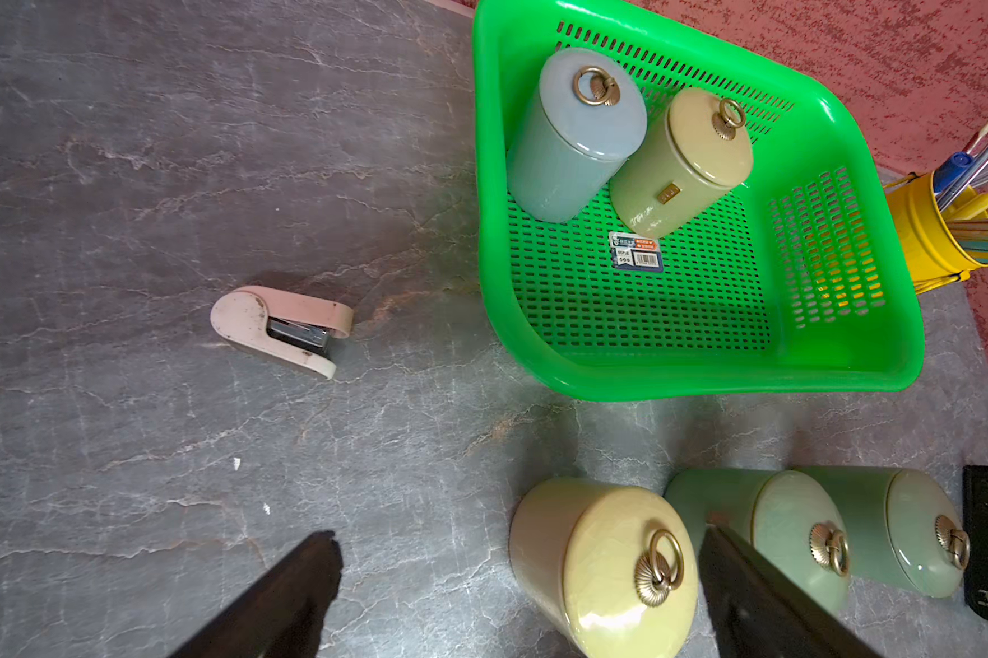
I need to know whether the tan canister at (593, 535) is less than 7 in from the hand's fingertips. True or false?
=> True
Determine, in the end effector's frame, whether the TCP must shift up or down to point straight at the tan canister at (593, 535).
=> Down
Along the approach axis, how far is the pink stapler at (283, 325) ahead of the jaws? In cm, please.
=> 13.3 cm
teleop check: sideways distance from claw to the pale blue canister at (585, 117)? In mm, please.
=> 42 mm to the right
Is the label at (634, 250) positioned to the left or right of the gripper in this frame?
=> Right
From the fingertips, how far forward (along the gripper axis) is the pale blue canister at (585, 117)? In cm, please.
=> 20.6 cm
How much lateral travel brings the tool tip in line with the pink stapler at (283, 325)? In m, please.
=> 0.135 m to the left
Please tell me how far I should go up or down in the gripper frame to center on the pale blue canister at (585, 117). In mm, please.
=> 94 mm up
